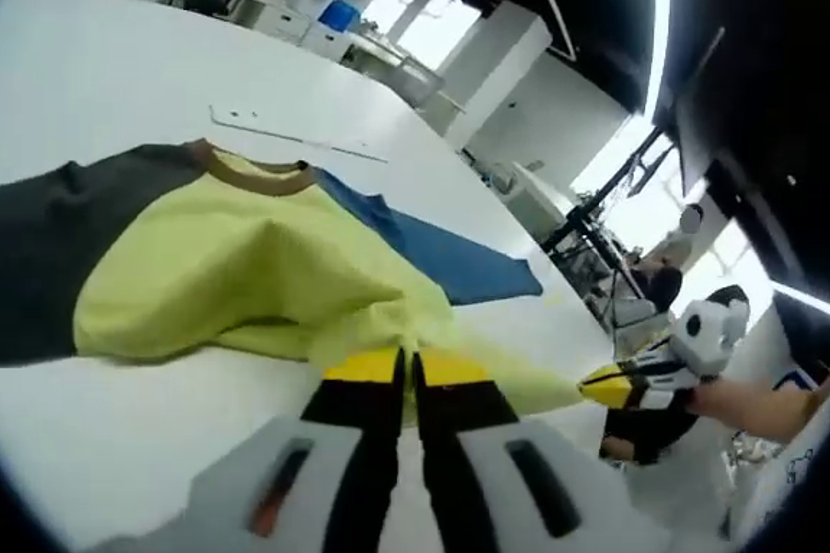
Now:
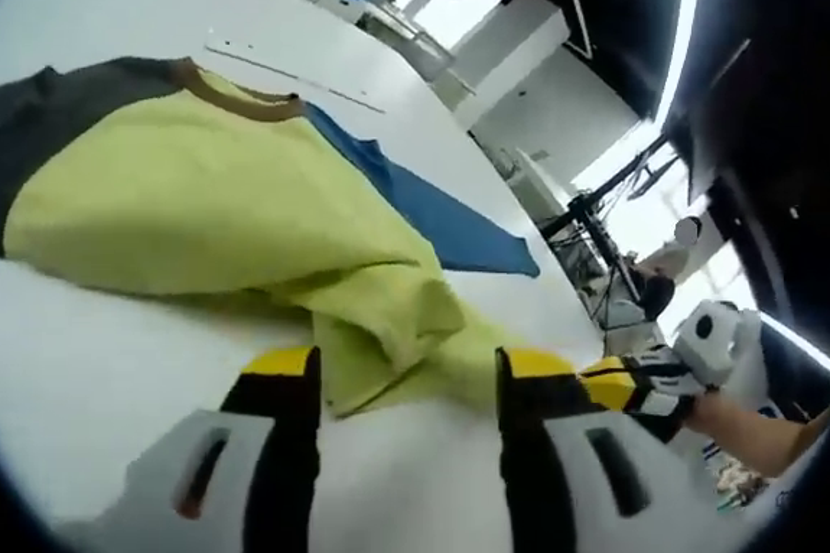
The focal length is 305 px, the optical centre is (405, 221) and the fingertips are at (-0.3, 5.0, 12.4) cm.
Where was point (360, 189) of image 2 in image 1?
[372, 246]
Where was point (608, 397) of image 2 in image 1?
[607, 399]
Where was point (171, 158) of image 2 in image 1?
[206, 243]
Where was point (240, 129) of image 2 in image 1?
[262, 207]
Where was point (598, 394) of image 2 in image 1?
[597, 397]
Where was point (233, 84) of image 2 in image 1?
[247, 160]
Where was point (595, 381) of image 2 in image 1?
[593, 387]
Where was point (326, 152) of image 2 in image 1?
[340, 215]
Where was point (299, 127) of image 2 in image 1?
[313, 195]
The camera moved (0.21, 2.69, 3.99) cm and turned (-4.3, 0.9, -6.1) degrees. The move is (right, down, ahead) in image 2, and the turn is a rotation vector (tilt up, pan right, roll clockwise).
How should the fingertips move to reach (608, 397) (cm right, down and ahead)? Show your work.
In image 1: (607, 399)
Lens distortion: significant, but it mostly cancels in the depth
With the camera's turn undone = (607, 399) rotated by (4.3, -0.9, 6.1) degrees = (574, 387)
Parallax in x = 574 − 608 = -34 px
Pixels from centre = 574 − 405 = 169 px
Depth = (focal length × move right − pixels from centre × move ahead) / parallax = (305 × 0.21 − 169 × 3.99) / (-34) = (64.05 − 674.31) / (-34) = -610.26 / (-34) = 17.9 cm
Right of the camera ≈ 16.9 cm
Down from the camera ≈ 14.7 cm
Offset = (right, down, depth) − fingertips = (16.9, 14.7, 17.9) − (-0.3, 5.0, 12.4) = (17.2, 9.7, 5.5) cm
Would closing now pinch that exact spot? no
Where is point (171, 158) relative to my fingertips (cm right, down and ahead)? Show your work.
In image 1: (206, 243)
Lens distortion: too large to triangulate
Depth ≈ 14.2 cm
Right of the camera ≈ -14.3 cm
Down from the camera ≈ -3.8 cm
Offset = (right, down, depth) − fingertips = (-14.3, -3.8, 14.2) − (-0.3, 5.0, 12.4) = (-14.0, -8.8, 1.8) cm
Would closing now pinch that exact spot? no
